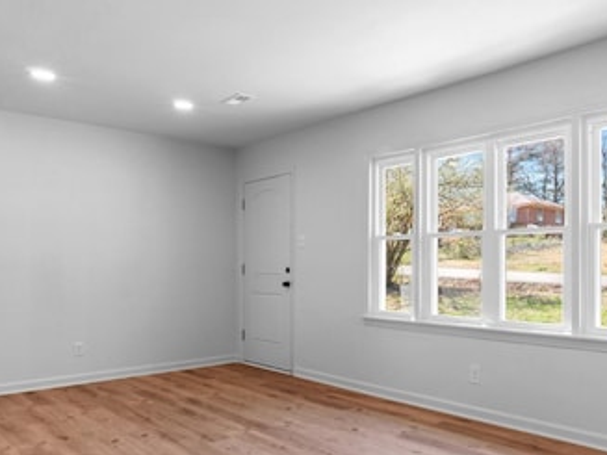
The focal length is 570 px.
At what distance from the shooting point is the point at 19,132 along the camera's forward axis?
5569mm

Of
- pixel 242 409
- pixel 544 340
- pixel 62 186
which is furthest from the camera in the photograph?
pixel 62 186

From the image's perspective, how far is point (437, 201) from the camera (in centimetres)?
472

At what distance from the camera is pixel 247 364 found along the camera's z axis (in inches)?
260

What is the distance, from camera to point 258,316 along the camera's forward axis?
6.54 metres

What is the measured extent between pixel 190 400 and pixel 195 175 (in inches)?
108

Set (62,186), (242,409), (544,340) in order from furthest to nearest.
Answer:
(62,186)
(242,409)
(544,340)

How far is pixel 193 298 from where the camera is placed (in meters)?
6.60

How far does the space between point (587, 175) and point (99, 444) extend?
143 inches

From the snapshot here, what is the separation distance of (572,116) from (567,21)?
663 millimetres

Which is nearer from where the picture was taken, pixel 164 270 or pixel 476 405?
pixel 476 405

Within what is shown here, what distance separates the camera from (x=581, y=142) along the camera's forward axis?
3635 mm

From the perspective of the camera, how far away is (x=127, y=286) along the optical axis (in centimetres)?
613

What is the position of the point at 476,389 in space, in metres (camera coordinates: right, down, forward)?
(1.31, 1.22, 4.13)

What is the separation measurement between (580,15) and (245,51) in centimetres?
207

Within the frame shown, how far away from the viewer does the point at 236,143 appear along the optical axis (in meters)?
6.81

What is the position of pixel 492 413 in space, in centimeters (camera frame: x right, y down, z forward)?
(139, 136, 399)

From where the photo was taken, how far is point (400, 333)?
4797 millimetres

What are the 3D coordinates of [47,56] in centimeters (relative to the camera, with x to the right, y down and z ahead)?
(-172, -114, 410)

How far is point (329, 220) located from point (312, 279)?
0.64 meters

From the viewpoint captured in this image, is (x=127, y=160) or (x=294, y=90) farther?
(x=127, y=160)

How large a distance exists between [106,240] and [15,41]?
255cm

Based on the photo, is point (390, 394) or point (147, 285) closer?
point (390, 394)
